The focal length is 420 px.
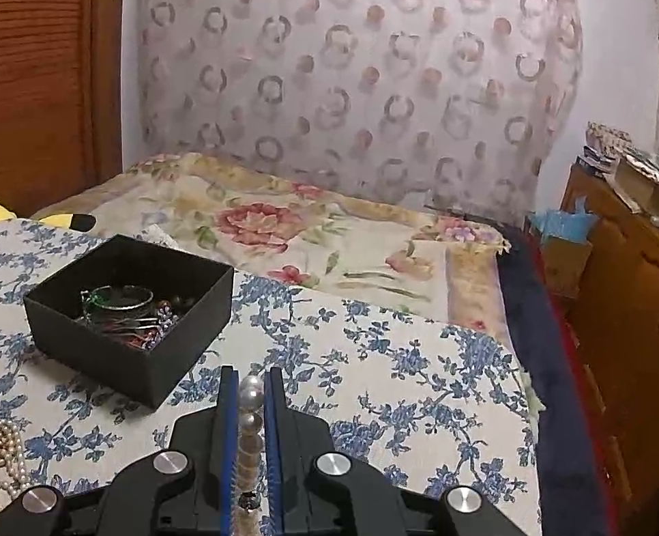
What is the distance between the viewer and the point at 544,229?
1.666 m

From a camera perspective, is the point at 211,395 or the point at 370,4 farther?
the point at 370,4

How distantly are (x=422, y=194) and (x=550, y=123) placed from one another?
31.31 inches

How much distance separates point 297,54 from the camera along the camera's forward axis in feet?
6.266

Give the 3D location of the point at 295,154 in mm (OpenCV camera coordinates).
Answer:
(-170, -596, 2160)

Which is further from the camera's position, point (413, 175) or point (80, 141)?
point (413, 175)

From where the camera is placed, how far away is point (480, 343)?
1.340ft

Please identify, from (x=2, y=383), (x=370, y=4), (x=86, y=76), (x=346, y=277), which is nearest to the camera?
(x=2, y=383)

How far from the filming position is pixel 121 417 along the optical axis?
257mm

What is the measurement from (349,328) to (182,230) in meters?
0.814

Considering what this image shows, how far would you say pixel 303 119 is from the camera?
2.067 m

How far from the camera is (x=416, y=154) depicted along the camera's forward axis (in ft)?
6.775

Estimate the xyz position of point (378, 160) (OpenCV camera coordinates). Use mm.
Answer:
(265, -550, 2112)

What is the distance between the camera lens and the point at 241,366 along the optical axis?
0.327 m

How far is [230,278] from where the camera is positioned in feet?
1.132

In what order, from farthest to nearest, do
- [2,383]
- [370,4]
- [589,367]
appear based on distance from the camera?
1. [370,4]
2. [589,367]
3. [2,383]

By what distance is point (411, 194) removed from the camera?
2172 millimetres

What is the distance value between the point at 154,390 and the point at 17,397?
116 mm

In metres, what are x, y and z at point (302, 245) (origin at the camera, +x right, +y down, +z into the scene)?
(-0.073, -0.061, 1.148)

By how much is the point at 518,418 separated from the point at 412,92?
1.896 meters

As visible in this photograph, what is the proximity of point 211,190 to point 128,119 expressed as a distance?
1.242 m

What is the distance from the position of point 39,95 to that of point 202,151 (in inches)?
50.55

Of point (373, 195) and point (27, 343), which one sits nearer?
point (27, 343)
